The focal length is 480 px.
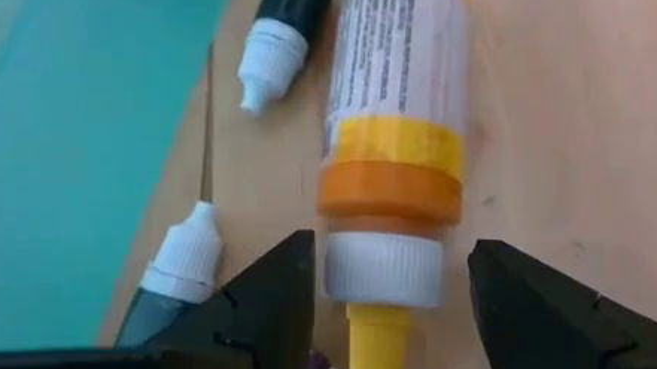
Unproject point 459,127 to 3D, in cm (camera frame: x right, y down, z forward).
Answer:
(3.0, -1.3, 10.8)

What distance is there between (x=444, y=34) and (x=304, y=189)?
5.7cm

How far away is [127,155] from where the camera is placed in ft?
0.470

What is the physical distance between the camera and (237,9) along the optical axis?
0.515 feet

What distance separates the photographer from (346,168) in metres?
0.104

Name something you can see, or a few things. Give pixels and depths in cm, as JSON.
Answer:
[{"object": "large yellow food coloring bottle", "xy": [394, 75], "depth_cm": 10.7}]

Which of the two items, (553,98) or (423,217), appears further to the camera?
(553,98)

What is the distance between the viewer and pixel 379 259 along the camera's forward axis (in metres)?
0.100

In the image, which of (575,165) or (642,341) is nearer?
(642,341)

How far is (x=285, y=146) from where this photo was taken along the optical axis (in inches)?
5.59

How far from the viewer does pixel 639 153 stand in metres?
0.125

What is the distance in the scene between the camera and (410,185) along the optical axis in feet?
0.330

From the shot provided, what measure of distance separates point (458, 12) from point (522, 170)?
0.152 ft

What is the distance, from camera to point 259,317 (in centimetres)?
6.7

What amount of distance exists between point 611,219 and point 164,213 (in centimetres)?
12.3

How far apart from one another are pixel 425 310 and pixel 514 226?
3.2 cm

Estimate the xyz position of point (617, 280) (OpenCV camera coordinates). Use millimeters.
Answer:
(73, 24, 119)

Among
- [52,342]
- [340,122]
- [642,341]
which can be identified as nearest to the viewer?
[642,341]
